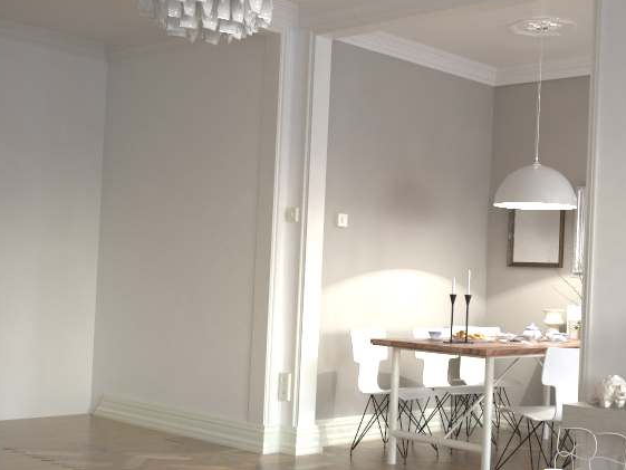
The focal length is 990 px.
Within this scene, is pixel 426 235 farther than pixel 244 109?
Yes

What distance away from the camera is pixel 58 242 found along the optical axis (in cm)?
737

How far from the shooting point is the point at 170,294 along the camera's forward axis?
272 inches

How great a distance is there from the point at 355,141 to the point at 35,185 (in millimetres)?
2366

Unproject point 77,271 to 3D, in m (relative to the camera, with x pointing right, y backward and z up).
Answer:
(-1.75, -7.48, -0.28)

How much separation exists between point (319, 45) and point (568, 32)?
1653 millimetres

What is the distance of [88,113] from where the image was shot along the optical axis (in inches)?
297

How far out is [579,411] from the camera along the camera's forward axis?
4369 millimetres

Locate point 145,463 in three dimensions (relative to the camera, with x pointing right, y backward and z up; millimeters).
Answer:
(-948, -5642, -1299)

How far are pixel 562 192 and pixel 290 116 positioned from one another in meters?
1.77

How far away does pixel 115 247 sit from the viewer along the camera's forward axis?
24.4 ft

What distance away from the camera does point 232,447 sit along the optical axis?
6276 mm

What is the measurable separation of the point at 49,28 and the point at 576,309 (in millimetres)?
4265

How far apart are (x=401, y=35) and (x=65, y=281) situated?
9.97 feet

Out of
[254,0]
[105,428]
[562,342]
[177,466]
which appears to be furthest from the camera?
[105,428]

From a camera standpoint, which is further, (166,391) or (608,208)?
(166,391)

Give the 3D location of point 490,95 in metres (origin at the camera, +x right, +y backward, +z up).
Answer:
(1.40, -7.78, 1.10)

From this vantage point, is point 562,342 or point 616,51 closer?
point 616,51

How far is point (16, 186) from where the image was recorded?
714 centimetres

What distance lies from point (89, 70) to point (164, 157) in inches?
41.6

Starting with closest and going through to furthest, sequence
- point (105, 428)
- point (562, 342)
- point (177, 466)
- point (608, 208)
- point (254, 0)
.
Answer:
point (254, 0)
point (608, 208)
point (177, 466)
point (562, 342)
point (105, 428)

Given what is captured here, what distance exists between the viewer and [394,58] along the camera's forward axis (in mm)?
6972

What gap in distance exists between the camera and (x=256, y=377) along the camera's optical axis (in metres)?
6.20
